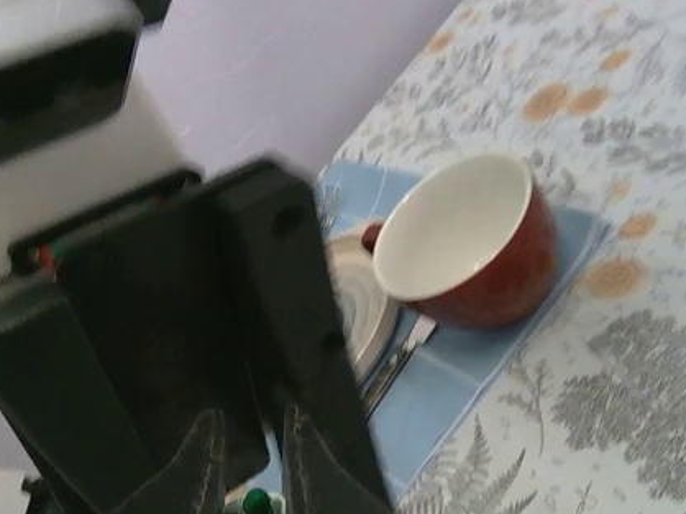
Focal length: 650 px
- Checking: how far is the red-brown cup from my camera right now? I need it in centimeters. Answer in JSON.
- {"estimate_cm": 44.8}
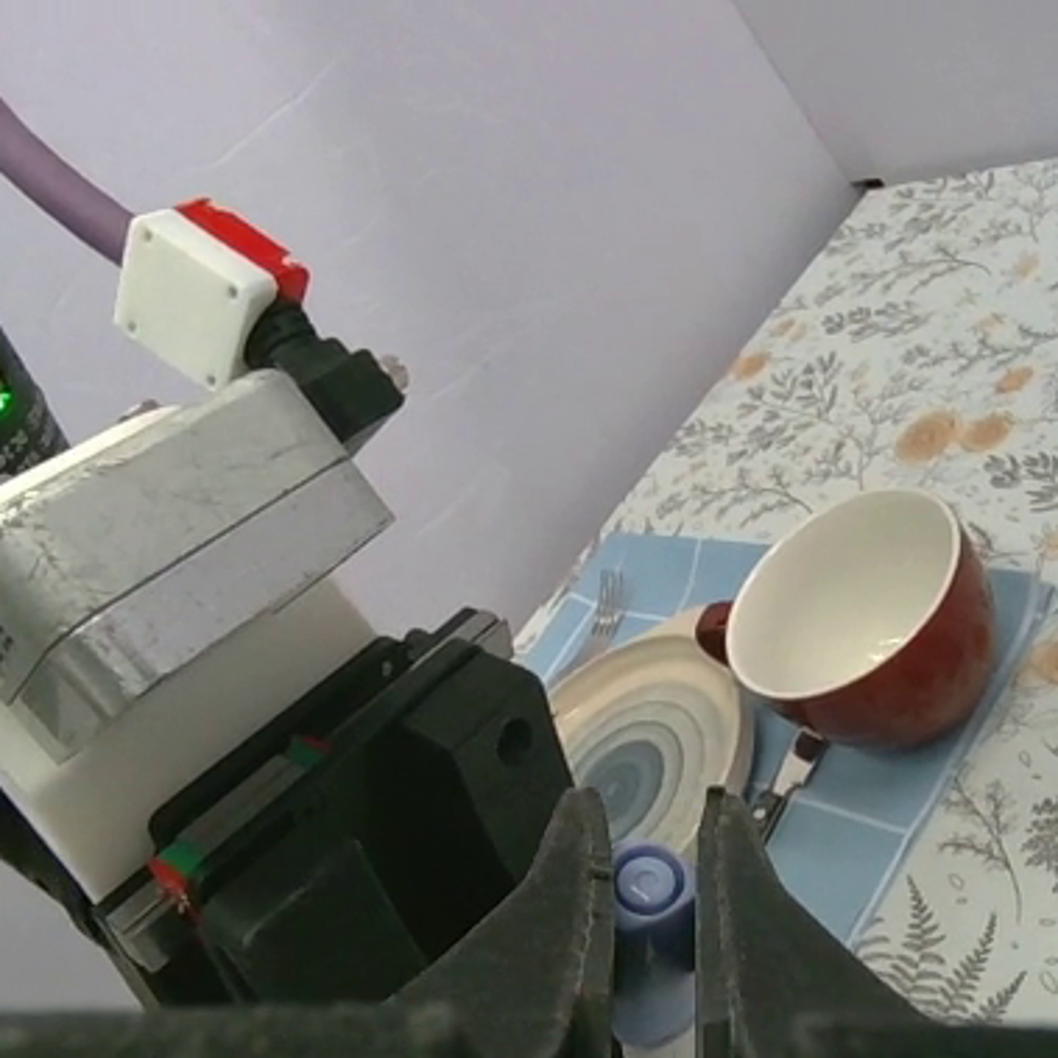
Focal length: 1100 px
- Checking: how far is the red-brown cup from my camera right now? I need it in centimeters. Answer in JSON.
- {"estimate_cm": 50.4}
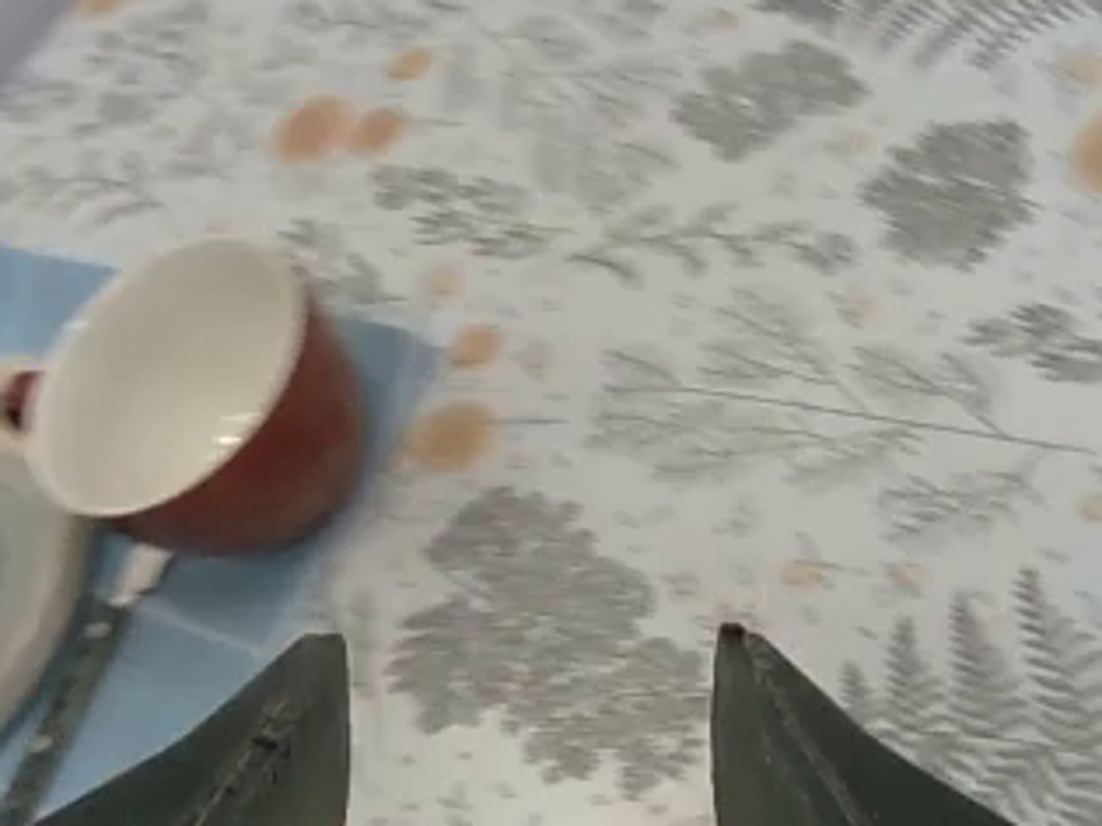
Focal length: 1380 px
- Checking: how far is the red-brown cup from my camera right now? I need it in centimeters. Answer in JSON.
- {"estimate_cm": 51.5}
